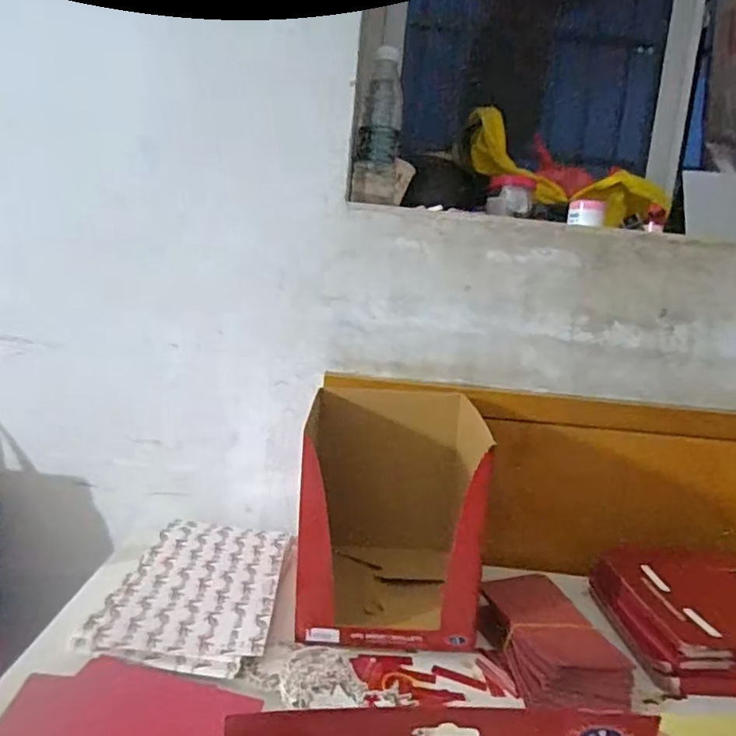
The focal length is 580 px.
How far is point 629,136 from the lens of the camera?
4.929 feet

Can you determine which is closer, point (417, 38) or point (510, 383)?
point (510, 383)

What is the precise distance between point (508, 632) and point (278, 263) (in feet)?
1.798

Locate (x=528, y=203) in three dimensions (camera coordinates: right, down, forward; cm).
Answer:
(29.3, -30.0, 106.3)

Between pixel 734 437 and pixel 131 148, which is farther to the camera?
pixel 734 437

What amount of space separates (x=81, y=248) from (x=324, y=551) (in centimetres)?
52.7

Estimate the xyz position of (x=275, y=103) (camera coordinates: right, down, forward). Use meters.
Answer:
(-0.126, -0.357, 0.788)

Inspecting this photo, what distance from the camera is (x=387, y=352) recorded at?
81.9 centimetres

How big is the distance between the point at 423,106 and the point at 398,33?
17.7 centimetres

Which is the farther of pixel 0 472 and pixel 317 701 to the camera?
pixel 0 472

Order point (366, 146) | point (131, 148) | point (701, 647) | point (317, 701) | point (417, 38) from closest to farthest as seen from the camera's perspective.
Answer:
point (317, 701), point (701, 647), point (131, 148), point (366, 146), point (417, 38)

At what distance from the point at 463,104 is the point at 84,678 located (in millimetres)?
1438

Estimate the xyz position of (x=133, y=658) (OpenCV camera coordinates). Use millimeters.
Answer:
(-234, 290, 581)

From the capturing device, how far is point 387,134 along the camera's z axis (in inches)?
33.87

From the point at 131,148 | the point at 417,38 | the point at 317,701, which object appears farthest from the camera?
the point at 417,38

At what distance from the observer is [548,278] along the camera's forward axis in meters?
0.822

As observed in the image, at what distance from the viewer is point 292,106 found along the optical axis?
788 millimetres

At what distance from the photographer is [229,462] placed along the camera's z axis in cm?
88.7

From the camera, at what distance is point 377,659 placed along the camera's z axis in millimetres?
632

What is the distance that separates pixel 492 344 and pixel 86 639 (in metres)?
0.594

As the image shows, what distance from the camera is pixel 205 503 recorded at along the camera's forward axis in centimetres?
89.5

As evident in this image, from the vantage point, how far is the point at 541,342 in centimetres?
80.7

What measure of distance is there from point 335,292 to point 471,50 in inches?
38.19
